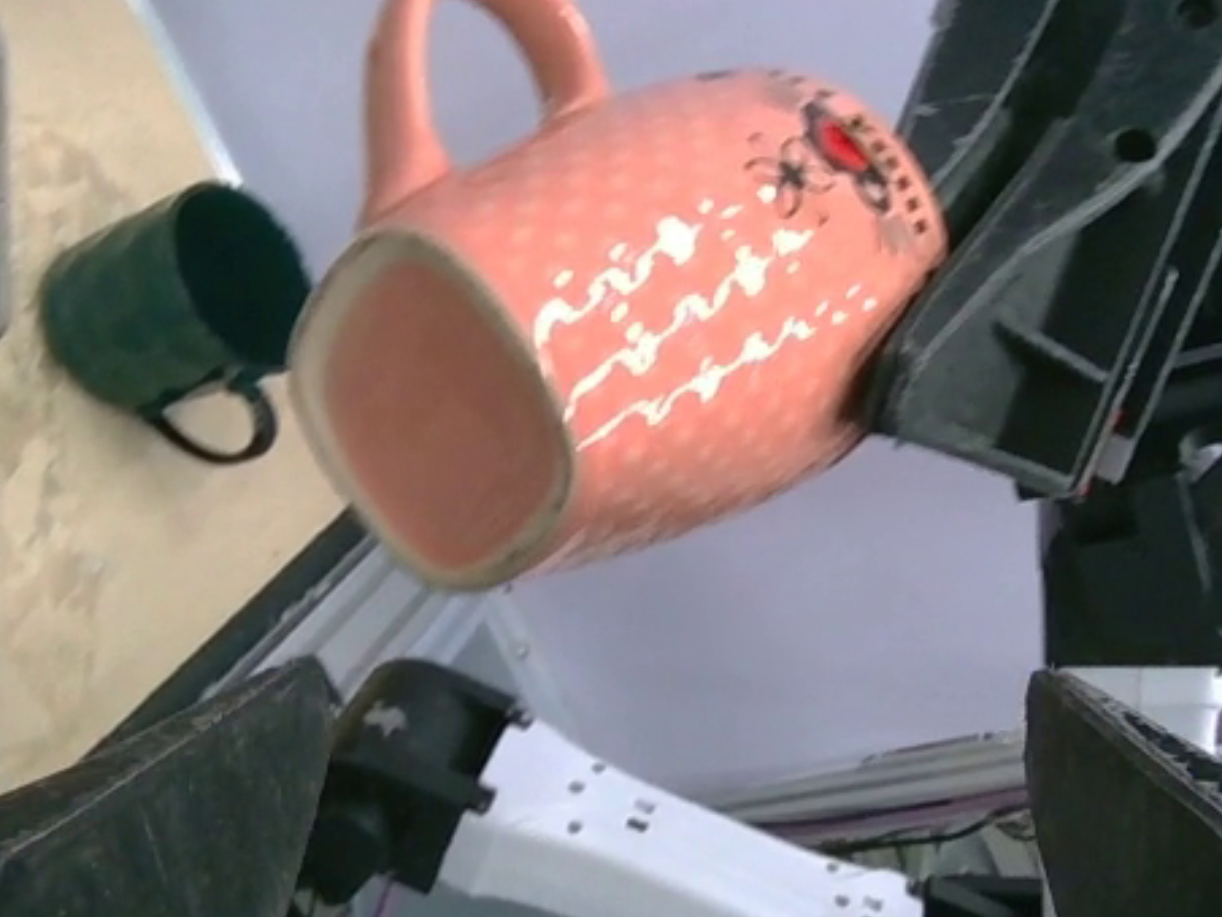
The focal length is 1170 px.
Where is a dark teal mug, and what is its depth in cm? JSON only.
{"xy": [177, 293], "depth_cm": 48.2}
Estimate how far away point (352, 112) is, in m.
0.68
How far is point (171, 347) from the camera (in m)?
0.50
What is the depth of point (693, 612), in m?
0.78
